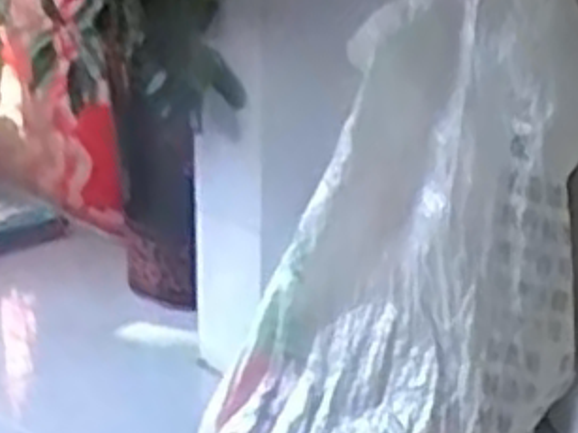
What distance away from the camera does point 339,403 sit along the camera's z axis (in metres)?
1.276

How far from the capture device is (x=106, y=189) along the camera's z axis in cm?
234.5

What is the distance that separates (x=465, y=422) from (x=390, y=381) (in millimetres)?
93

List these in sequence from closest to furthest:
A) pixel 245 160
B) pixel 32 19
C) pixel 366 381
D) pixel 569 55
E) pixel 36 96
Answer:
pixel 569 55 → pixel 366 381 → pixel 245 160 → pixel 32 19 → pixel 36 96

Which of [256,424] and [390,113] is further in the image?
[256,424]

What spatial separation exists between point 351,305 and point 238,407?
0.165m

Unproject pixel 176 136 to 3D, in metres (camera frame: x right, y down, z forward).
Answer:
(-0.168, -0.119, 1.887)

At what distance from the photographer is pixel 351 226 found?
4.130 feet

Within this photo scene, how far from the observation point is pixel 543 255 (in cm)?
115.0

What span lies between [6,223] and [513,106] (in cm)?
151.2

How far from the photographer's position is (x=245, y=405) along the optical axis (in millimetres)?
1333

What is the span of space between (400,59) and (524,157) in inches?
6.21

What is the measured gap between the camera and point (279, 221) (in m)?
1.883

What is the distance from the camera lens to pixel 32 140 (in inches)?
95.35

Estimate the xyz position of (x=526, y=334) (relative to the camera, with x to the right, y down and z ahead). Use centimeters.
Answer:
(22.9, 11.3, 117.5)

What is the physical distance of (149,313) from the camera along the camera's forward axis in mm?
2315

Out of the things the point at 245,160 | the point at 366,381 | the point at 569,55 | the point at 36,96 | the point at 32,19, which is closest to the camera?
the point at 569,55

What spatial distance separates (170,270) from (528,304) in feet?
3.752

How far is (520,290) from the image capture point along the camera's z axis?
116.2 cm

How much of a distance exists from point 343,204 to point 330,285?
0.358 feet

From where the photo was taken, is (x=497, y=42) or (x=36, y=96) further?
(x=36, y=96)

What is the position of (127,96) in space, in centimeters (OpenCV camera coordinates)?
(-23.8, -17.5, 187.3)

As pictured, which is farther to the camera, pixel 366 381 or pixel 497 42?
pixel 366 381
